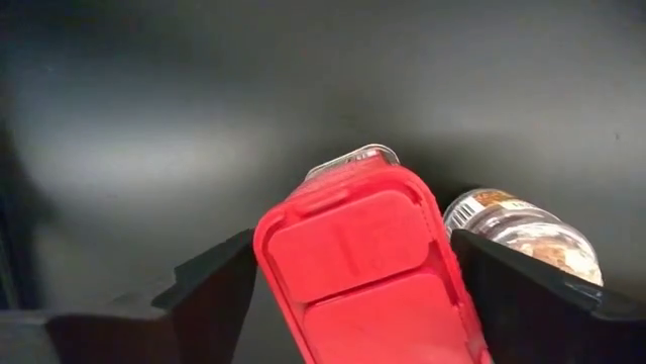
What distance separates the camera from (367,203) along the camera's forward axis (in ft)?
0.250

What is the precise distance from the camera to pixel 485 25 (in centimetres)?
14.2

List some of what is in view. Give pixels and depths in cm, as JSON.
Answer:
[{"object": "tiny jar", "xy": [525, 228], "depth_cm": 10.5}, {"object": "red cube box", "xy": [353, 254], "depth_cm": 7.9}]

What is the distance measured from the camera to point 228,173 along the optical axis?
168 millimetres

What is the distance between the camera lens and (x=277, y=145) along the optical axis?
162mm

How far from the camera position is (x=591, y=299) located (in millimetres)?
61

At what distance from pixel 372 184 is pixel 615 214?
147 mm

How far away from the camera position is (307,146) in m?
0.161

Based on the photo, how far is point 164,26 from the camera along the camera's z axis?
0.512ft

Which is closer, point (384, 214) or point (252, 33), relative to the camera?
point (384, 214)

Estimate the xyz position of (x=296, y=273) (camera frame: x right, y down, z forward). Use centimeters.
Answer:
(-0.7, 2.2, 8.2)

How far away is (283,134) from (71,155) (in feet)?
0.388

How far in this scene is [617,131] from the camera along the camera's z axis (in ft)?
0.476

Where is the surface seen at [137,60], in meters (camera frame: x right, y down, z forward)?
(-0.093, -0.062, 0.161)

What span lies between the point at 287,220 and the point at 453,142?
0.342 feet

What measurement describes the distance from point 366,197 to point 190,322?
45mm

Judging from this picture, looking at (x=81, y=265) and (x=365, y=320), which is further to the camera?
(x=81, y=265)
